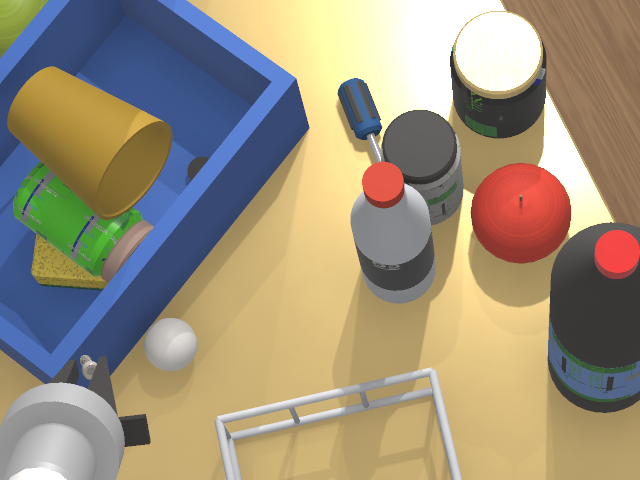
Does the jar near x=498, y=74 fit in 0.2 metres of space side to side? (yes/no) yes
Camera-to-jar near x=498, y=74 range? 1.86 metres
